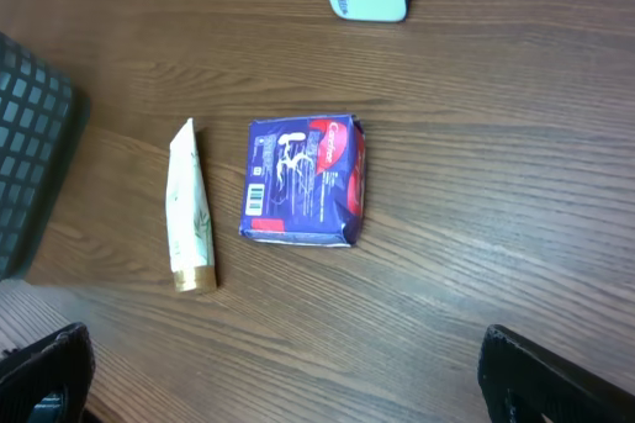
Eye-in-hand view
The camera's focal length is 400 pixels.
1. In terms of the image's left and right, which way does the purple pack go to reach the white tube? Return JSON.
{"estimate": "left"}
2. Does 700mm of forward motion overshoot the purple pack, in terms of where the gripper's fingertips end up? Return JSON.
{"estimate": true}
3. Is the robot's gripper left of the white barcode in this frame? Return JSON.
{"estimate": false}
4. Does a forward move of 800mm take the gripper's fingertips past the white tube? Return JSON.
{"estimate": true}
